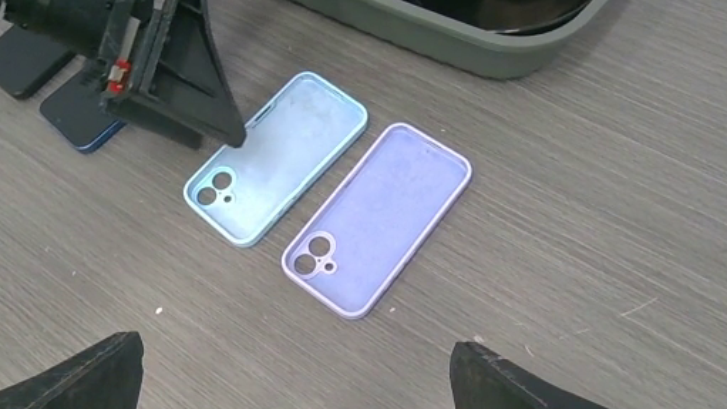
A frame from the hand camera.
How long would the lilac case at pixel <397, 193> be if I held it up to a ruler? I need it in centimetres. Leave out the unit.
15.4
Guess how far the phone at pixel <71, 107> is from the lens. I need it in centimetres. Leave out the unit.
47.9
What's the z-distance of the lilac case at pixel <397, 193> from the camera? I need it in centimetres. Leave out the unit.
42.0
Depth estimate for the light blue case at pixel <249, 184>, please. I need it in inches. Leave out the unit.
17.3
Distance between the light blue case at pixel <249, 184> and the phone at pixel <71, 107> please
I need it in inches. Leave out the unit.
7.0
